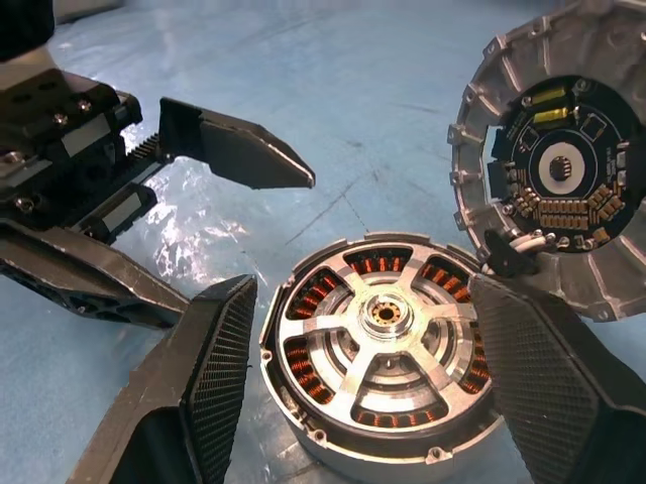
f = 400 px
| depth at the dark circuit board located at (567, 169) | 0.122 meters |
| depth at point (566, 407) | 0.066 meters |
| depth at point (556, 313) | 0.075 meters |
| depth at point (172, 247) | 0.233 meters |
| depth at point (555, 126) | 0.122 meters |
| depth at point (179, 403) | 0.061 meters |
